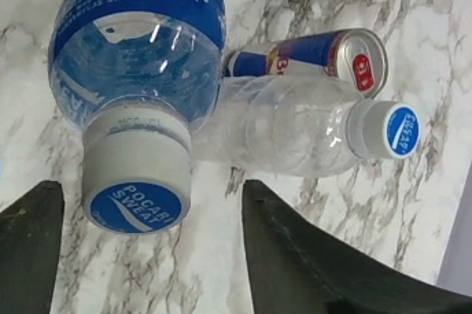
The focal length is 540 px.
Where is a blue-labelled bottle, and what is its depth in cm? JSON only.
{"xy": [136, 44], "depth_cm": 15.4}
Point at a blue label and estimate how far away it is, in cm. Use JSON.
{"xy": [136, 209], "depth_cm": 14.2}
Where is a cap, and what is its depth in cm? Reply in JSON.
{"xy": [136, 144], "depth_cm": 13.7}
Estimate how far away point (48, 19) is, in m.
0.396
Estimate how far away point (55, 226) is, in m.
0.141
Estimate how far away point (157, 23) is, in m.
0.155
